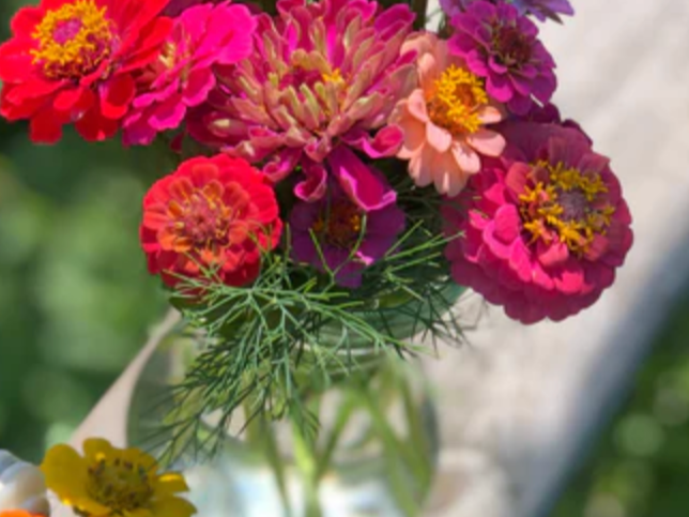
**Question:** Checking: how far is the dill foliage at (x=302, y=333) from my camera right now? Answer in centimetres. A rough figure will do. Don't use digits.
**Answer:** Sixty-one centimetres

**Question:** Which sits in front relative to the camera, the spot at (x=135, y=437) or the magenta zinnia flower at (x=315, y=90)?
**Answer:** The magenta zinnia flower at (x=315, y=90)

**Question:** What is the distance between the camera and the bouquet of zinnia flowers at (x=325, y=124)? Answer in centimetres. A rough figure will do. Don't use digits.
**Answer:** Fifty-seven centimetres

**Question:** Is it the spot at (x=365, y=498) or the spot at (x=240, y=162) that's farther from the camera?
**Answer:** The spot at (x=365, y=498)

